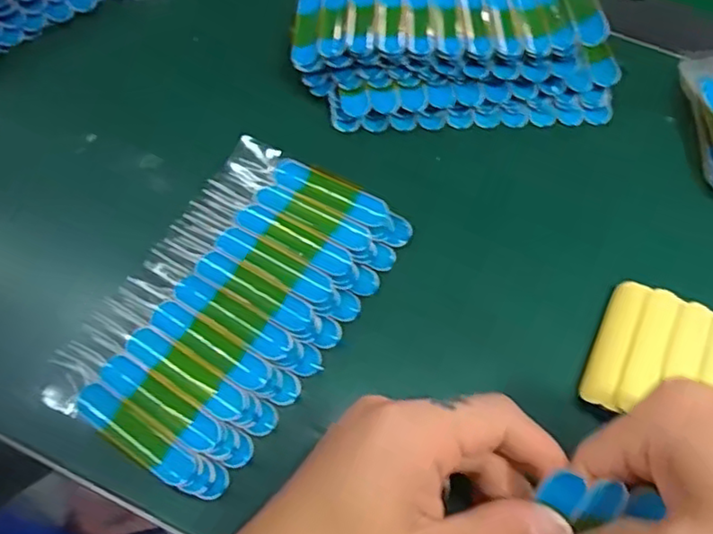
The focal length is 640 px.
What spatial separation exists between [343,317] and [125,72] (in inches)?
9.68

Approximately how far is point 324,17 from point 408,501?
10.83 inches

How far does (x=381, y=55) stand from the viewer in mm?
340

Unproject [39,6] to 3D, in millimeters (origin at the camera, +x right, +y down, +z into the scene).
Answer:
(-183, -152, 395)

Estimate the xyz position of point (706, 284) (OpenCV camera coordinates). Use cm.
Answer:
(20.8, 1.1, 36.1)

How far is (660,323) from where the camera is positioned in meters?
0.277

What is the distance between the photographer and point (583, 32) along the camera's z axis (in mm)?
332

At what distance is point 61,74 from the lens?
40.1 cm

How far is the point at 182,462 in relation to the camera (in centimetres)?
26.2

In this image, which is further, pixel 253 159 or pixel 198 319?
pixel 253 159

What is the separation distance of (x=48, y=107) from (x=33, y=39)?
1.52 inches

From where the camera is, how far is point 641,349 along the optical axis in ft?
0.888

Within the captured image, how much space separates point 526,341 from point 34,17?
1.139ft

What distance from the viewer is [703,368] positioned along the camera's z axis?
26.4 centimetres

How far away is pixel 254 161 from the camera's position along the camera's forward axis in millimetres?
339

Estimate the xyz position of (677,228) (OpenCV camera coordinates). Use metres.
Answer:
(0.191, -0.023, 0.363)

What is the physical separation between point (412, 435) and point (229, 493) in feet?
0.341

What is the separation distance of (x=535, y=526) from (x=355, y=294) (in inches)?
5.27

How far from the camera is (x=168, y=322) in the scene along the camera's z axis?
292mm
